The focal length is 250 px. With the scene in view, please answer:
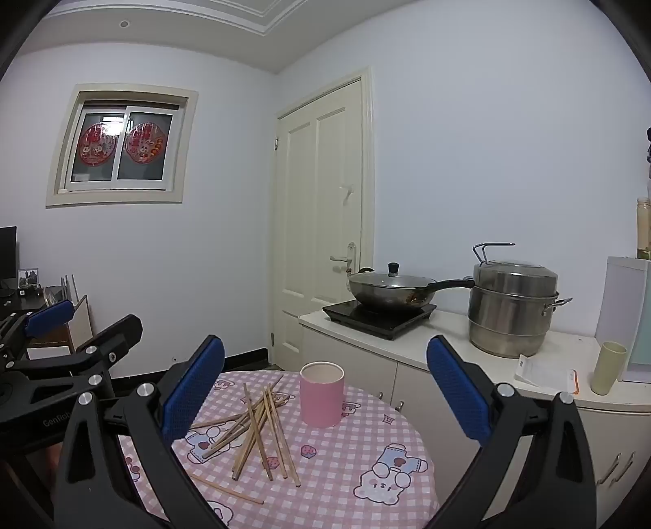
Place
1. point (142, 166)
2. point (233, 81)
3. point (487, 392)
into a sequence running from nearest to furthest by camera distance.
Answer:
point (487, 392)
point (142, 166)
point (233, 81)

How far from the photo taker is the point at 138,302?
1.312m

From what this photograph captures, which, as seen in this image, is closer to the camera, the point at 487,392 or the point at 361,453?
the point at 487,392

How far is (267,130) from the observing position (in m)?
1.852

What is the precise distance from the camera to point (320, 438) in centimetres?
37.6

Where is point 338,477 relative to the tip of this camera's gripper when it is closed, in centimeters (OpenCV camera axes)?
(2.0, 28.4, 15.1)

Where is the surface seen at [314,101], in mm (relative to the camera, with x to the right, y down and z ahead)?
(-70, -1134, 1483)

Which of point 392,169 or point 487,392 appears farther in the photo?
point 392,169

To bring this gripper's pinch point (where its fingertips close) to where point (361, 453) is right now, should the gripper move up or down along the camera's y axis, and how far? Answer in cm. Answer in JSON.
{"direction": "down", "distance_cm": 27.9}

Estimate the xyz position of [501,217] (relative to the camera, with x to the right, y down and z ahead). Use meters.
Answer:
(0.676, -0.182, 0.779)

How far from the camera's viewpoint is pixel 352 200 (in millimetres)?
1306

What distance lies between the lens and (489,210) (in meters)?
0.809

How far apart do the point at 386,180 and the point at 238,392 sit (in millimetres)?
1074

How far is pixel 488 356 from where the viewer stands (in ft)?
1.741

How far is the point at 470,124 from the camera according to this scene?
81.2 centimetres

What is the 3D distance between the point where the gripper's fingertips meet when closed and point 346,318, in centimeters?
66.1

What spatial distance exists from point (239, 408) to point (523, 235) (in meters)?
1.038

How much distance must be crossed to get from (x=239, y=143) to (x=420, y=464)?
206.4 centimetres

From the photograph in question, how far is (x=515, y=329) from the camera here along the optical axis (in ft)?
1.576

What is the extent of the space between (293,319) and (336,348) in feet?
3.432

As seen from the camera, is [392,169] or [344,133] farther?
[344,133]

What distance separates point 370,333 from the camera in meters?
0.737

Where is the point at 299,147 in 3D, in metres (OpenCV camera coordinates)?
(-0.173, -0.825, 1.615)

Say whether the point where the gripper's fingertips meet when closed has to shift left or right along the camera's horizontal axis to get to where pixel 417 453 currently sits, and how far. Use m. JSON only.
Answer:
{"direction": "right", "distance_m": 0.157}

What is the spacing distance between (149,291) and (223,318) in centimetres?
59.9

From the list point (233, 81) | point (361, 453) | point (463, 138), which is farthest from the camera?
point (233, 81)

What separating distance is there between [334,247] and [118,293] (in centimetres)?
142.3
